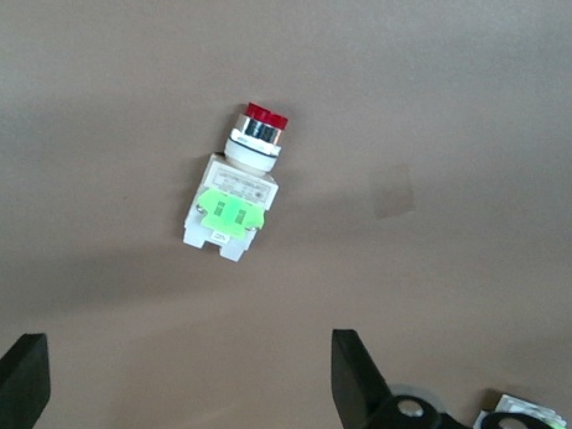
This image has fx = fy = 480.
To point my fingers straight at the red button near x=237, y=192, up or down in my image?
up

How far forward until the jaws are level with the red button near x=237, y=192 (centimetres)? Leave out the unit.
8.9

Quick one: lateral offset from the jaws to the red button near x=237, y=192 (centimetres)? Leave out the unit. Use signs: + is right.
1.7

